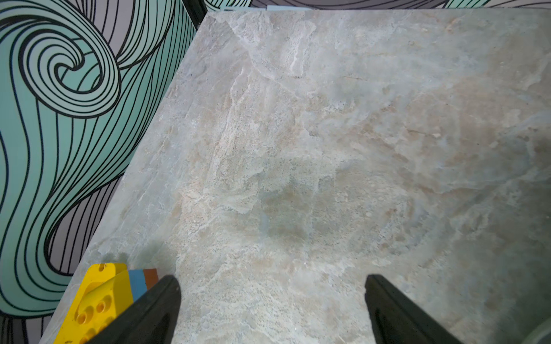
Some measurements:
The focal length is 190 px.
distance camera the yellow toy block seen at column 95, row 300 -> 0.156 m
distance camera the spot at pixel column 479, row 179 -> 0.200 m
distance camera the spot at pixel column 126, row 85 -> 0.310 m
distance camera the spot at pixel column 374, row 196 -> 0.210 m
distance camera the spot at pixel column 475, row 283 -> 0.170 m
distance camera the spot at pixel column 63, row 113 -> 0.251 m
